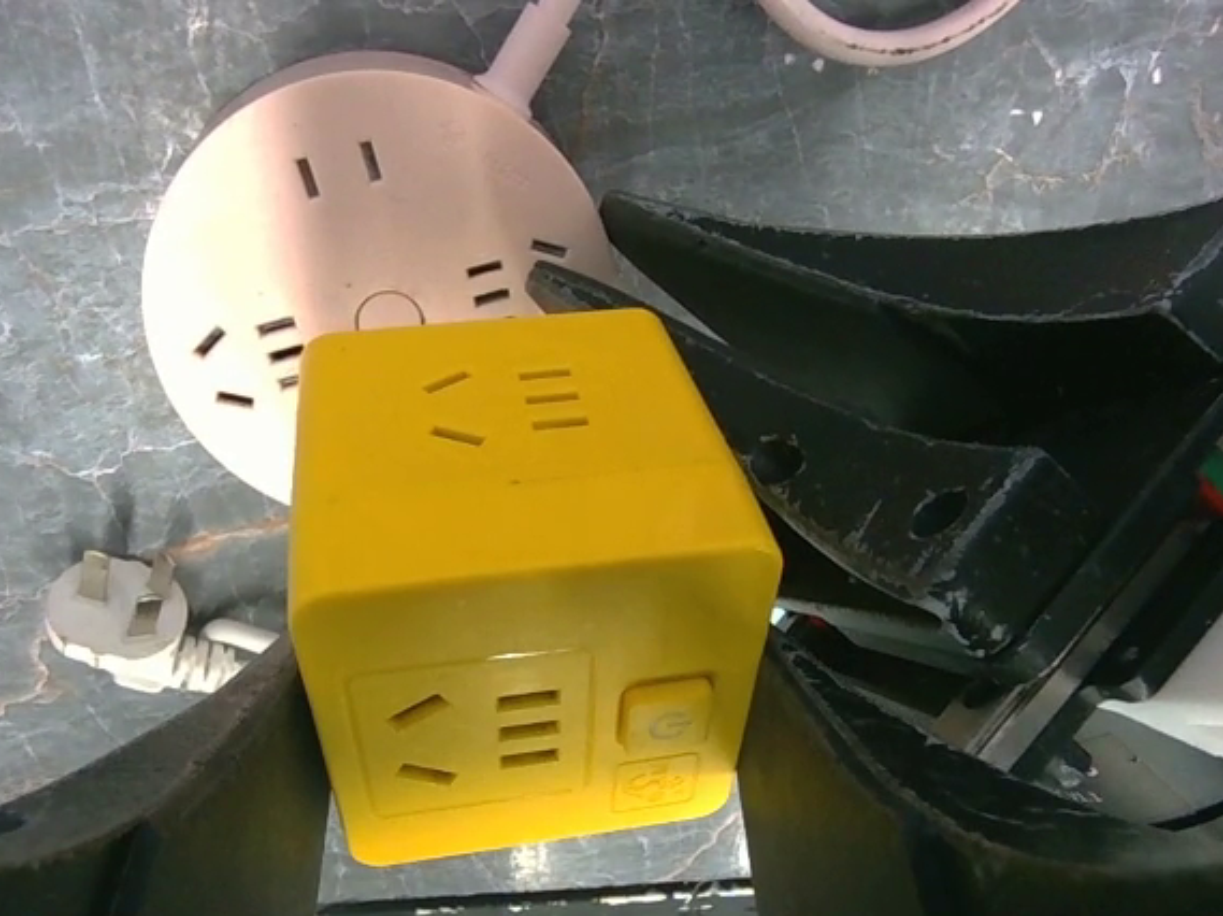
Could a parallel gripper set to 10 centimeters close around the yellow cube? Reply YES or NO.
YES
Guess how far the yellow cube is from the lens. (in cm)
10.5 centimeters
